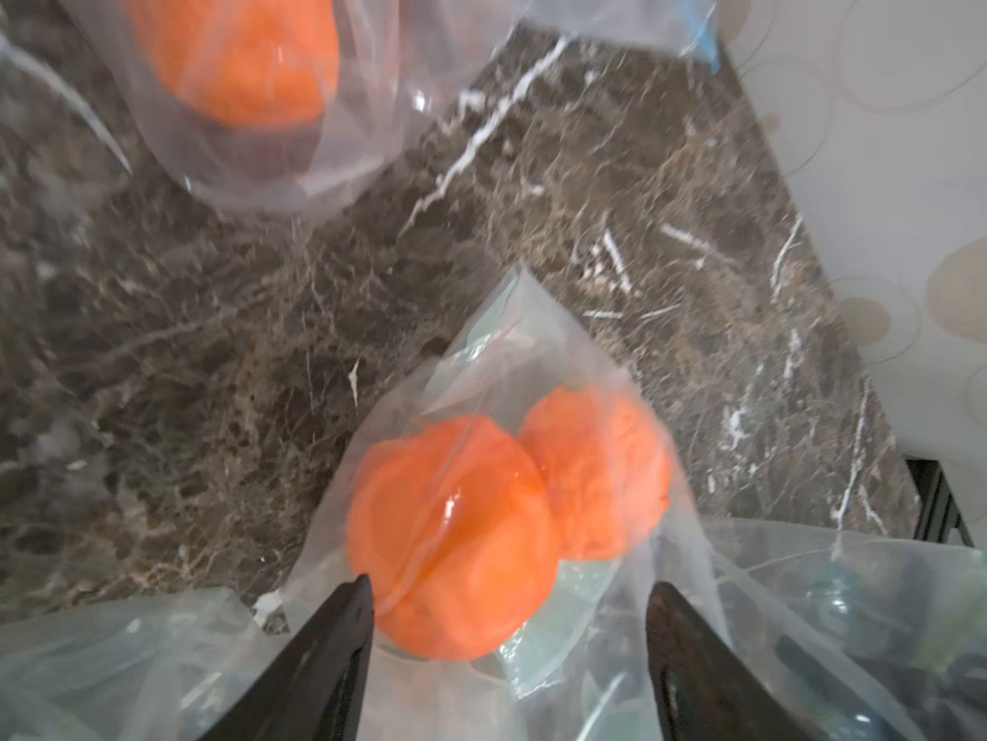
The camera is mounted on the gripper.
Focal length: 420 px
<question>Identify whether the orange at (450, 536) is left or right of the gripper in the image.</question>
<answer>Should be left.</answer>
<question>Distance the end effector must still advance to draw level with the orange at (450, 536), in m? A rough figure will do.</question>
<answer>0.03 m or so.</answer>
